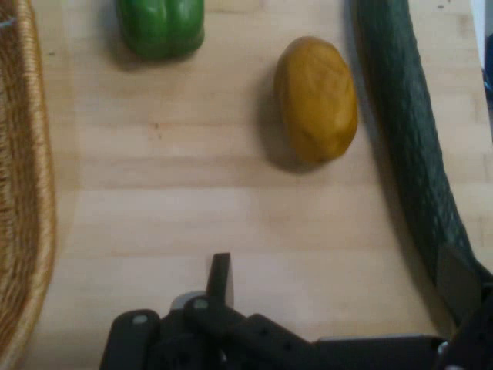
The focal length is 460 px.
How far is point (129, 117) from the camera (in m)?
0.353
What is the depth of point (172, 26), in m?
0.326
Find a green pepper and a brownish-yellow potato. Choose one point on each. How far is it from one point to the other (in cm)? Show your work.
Green pepper: at (160, 27), depth ≈ 32.3 cm
Brownish-yellow potato: at (316, 99), depth ≈ 31.2 cm
Offset in the image plane ≈ 11.8 cm
Depth offset = 32.3 - 31.2 = 1.1 cm
Total distance = √(offset in the image plane² + depth offset²) = √(11.8² + 1.1²) = 11.9 cm
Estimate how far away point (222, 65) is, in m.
0.369
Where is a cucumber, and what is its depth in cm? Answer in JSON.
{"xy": [407, 131], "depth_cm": 33.7}
